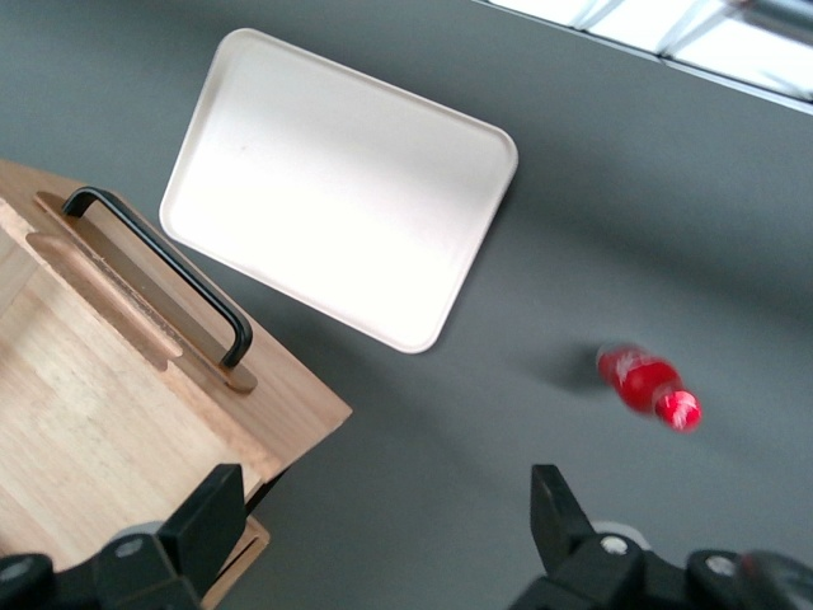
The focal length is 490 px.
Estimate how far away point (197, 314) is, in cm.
34.4
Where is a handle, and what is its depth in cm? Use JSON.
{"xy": [177, 266], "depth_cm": 31.9}
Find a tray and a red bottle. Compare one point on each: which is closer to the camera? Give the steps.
Tray: pixel (337, 184), depth ≈ 57.2 cm
Red bottle: pixel (648, 385), depth ≈ 39.9 cm
Compare the depths: 39.9 < 57.2
Closer to the camera: red bottle
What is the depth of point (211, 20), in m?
0.588
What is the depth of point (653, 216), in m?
0.517
